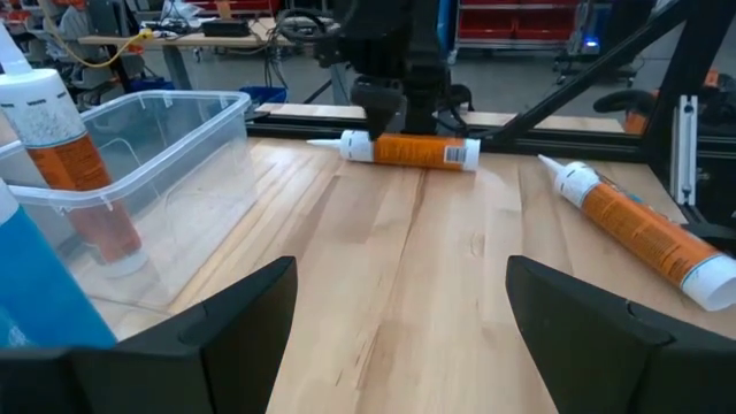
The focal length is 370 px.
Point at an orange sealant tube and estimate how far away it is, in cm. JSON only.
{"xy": [698, 268], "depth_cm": 33.8}
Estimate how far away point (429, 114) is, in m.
0.61
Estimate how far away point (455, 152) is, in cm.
55.8
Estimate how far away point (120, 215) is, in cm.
31.2
